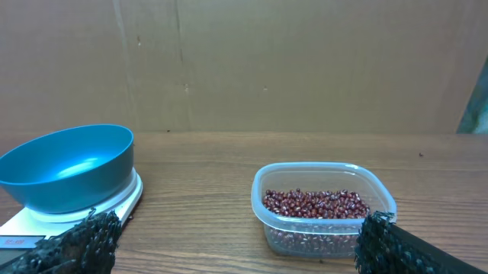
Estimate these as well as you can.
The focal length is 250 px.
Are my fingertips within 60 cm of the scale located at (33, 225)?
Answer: yes
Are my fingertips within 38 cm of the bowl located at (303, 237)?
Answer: yes
